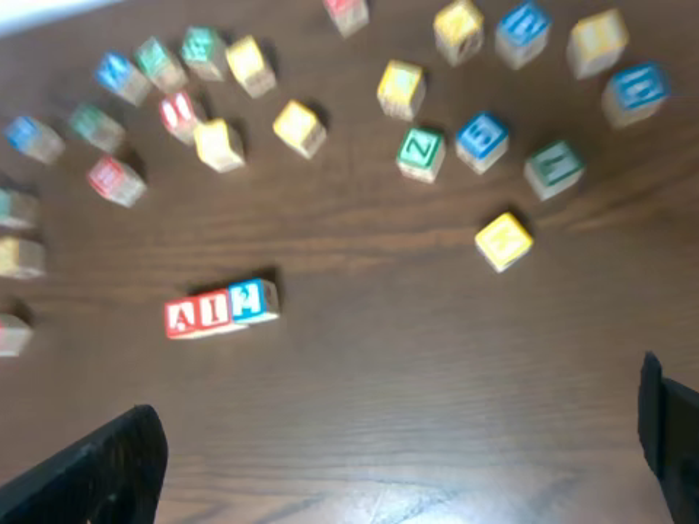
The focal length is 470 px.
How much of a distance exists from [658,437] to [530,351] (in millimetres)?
282

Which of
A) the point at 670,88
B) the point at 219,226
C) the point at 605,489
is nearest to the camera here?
the point at 605,489

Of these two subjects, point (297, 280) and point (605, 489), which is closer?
point (605, 489)

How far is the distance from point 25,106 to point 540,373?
0.60 metres

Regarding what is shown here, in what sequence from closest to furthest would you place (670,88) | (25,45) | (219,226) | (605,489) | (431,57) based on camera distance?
1. (605,489)
2. (670,88)
3. (431,57)
4. (219,226)
5. (25,45)

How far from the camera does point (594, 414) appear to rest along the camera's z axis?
33.2cm

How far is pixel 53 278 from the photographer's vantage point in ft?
1.62

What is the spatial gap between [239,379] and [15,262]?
0.25 meters

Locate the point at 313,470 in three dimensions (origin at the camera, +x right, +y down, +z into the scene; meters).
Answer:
(-0.028, 0.169, 0.384)

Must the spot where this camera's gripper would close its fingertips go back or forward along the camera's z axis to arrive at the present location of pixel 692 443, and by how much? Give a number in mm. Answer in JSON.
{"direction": "back", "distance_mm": 20}

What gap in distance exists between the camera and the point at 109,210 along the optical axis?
1.607 feet

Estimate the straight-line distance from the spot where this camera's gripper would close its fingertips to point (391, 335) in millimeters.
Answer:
294

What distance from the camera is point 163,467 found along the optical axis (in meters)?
0.10

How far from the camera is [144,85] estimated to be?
0.50 metres

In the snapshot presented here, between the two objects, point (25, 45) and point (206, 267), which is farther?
point (25, 45)

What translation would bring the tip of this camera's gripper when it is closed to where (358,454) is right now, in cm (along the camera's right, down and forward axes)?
(0.1, 11.9, 28.1)

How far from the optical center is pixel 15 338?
18.81 inches

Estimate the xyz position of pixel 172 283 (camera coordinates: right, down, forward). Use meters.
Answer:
(-0.164, 0.020, 0.454)

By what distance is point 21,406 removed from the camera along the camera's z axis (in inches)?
18.74

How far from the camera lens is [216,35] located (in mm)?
461

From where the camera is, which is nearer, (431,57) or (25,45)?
(431,57)

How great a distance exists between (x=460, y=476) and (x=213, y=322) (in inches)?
9.09

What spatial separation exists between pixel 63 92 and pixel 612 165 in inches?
22.16

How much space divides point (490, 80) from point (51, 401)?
1.644 ft

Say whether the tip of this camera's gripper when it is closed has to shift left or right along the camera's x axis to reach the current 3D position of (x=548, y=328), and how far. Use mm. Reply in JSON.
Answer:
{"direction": "right", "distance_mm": 146}

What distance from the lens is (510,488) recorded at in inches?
13.36

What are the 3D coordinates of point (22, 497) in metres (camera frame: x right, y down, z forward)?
(-0.043, 0.031, 0.066)
